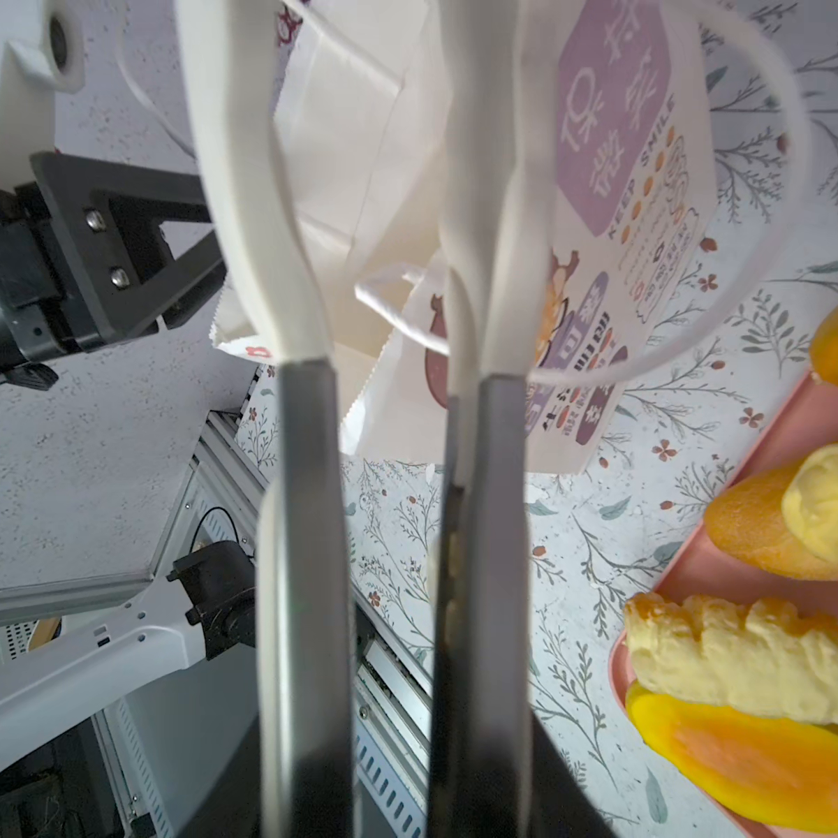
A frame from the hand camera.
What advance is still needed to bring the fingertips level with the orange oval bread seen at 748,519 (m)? Approx. 0.147 m.
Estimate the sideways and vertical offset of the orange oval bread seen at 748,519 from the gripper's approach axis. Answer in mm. Right: 202 mm and down: 85 mm.
